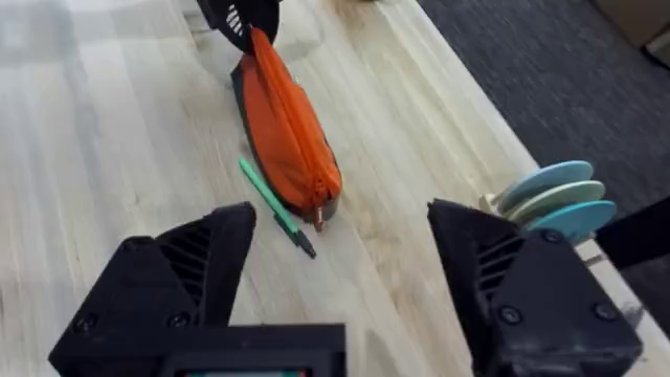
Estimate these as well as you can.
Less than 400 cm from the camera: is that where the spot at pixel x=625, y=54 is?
yes

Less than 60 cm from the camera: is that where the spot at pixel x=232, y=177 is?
yes

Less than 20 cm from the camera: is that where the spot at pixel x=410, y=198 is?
no

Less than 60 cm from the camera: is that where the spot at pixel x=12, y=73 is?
yes

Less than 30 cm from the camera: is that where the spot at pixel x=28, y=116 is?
no

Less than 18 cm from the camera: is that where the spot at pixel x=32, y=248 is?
no

